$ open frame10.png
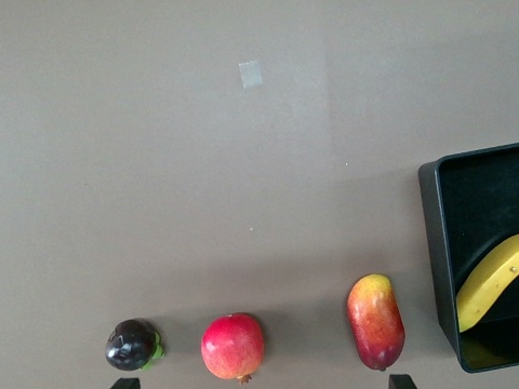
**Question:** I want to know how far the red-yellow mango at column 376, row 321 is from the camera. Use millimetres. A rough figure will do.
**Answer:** 506 millimetres

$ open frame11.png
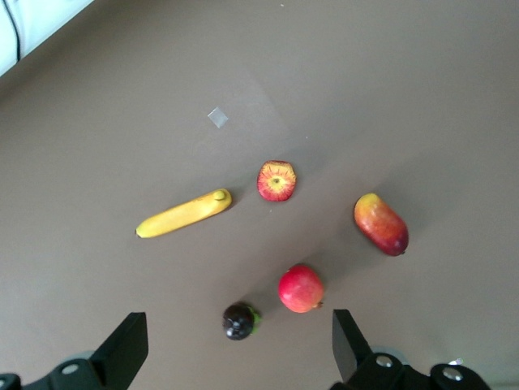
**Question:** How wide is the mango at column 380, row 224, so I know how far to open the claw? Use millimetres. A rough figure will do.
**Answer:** 63 millimetres

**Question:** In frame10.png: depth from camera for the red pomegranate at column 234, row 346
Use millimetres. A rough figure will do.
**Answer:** 501 millimetres

